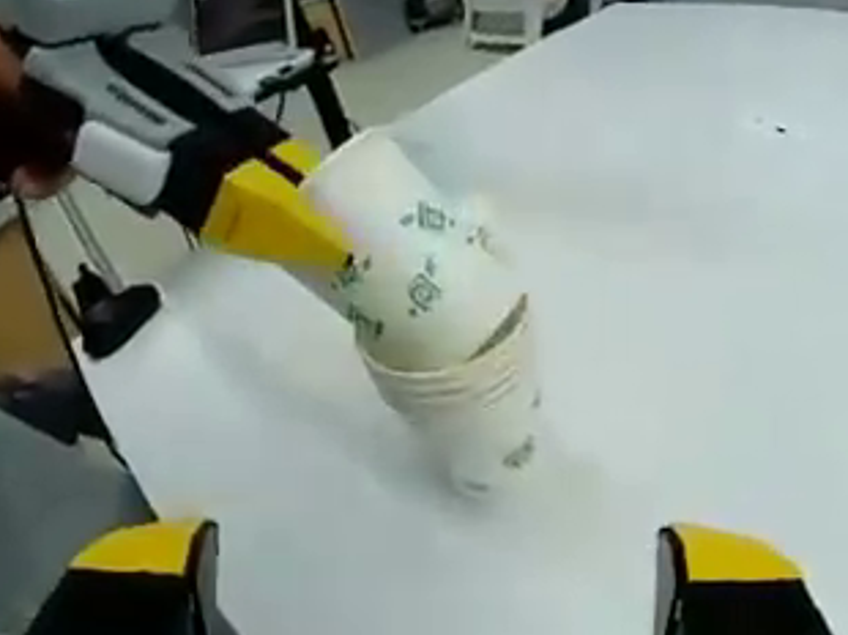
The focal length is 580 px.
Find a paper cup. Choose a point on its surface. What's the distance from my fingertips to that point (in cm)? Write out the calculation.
Where the fingertips would meet: pixel (480, 484), depth ≈ 12.8 cm
Paper cup: pixel (425, 294), depth ≈ 20.7 cm
Ahead = object depth - fingertip depth = 20.7 - 12.8 = 7.9 cm
Right of the fingertips ≈ -1.4 cm
Down from the fingertips ≈ -3.9 cm
Straight-line distance = sqrt(ahead^2 + right^2 + down^2) = sqrt(7.9^2 + (-1.4)^2 + (-3.9)^2) = 8.9 cm
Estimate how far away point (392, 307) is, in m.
0.21
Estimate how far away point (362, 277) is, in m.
0.20
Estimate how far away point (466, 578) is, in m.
0.24
